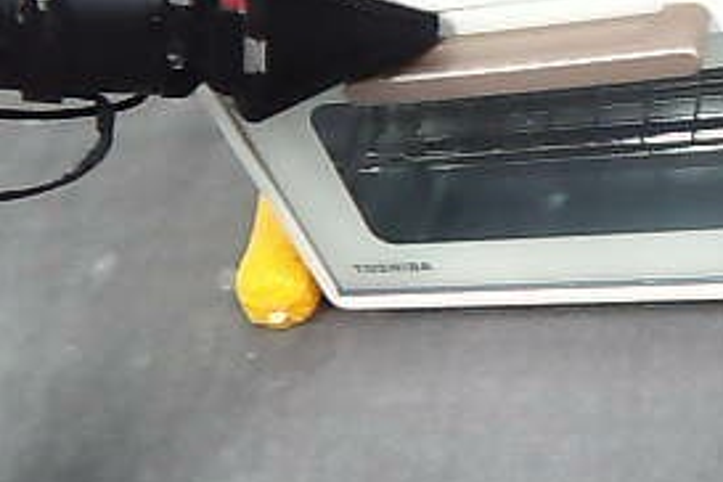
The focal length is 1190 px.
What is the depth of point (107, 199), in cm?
73.9
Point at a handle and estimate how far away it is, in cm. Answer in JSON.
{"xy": [628, 48], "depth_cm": 41.1}
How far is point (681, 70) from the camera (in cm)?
41.2
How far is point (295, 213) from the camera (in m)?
0.553
